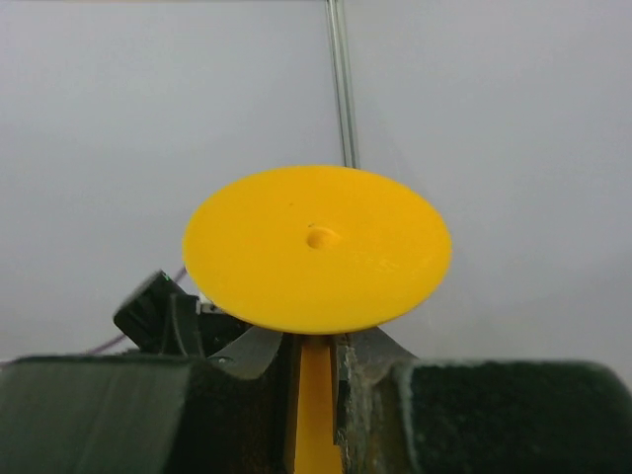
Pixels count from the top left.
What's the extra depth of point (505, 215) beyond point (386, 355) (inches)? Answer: It's 19.7 inches deeper.
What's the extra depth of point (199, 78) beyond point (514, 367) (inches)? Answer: It's 27.3 inches deeper.
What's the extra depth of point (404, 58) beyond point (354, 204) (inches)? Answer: It's 22.8 inches deeper.
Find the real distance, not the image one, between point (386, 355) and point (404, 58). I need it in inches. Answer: Roughly 28.5 inches.
